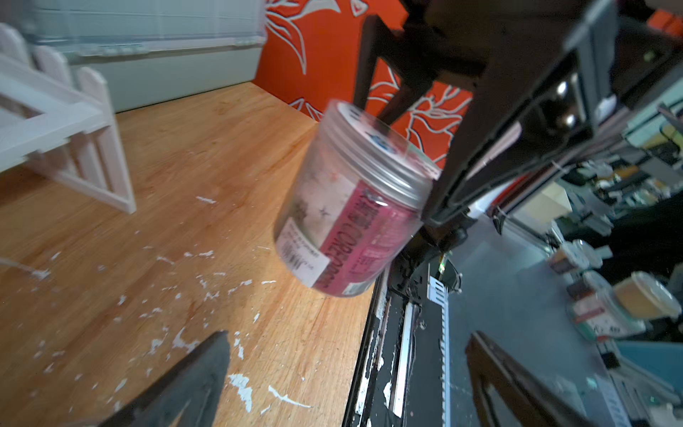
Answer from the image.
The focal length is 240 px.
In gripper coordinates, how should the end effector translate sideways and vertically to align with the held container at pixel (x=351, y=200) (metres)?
right: 0.003 m, then up: 0.035 m
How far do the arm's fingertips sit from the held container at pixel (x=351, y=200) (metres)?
0.060 m
